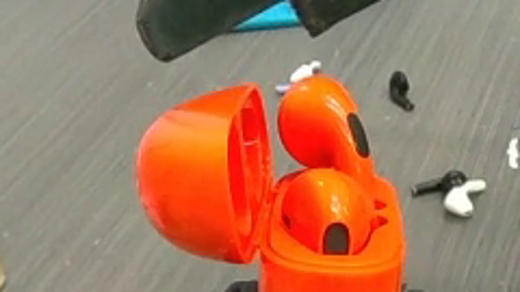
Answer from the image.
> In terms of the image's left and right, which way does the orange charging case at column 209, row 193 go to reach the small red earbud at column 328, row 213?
right
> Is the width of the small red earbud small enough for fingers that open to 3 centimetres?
Yes.
